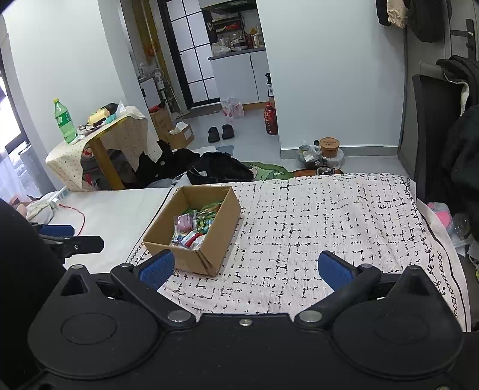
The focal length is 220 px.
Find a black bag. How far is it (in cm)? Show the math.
Location: (217, 167)
Endpoints: (189, 169), (244, 165)
Apparent span = √((244 − 189)² + (169 − 165)²) = 55 px
Actual span ≈ 35.9 cm
Depth = focal length × actual span / apparent span = 220 × 35.9 / 55 = 143.6 cm
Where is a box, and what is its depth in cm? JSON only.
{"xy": [205, 260], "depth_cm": 42.3}
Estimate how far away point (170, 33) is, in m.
2.46
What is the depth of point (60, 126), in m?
0.77
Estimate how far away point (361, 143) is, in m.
1.45
